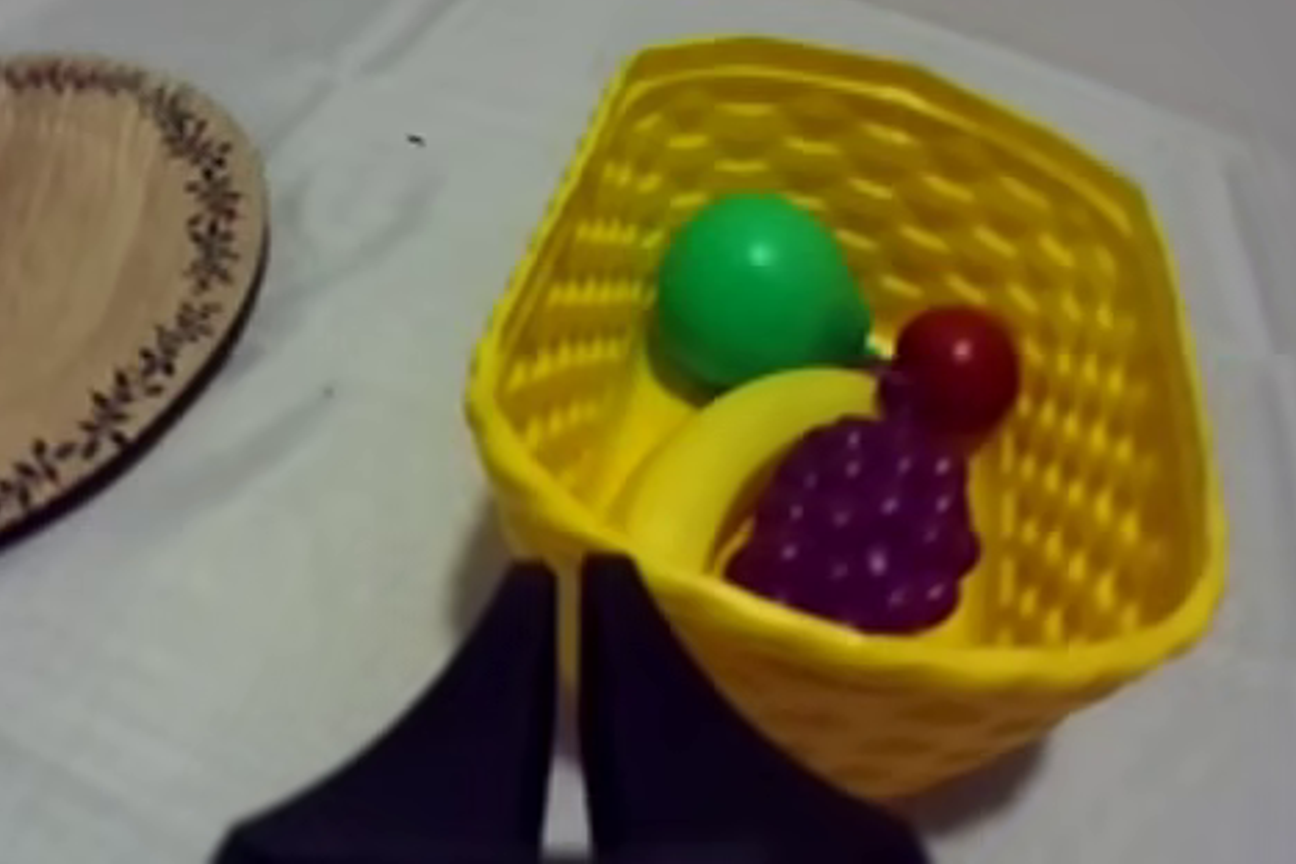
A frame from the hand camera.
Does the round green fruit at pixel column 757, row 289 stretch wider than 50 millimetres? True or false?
True
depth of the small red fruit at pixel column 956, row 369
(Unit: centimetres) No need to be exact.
35 centimetres or so.
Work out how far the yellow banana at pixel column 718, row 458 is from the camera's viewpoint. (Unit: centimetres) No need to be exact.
The camera is 31 centimetres from the yellow banana at pixel column 718, row 458.
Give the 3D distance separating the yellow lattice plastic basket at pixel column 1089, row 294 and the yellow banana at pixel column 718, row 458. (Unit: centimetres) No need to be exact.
About 14 centimetres apart.
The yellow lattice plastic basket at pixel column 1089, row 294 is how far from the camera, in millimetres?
The camera is 340 millimetres from the yellow lattice plastic basket at pixel column 1089, row 294.
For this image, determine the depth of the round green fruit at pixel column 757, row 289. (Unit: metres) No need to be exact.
It's roughly 0.34 metres from the lens.
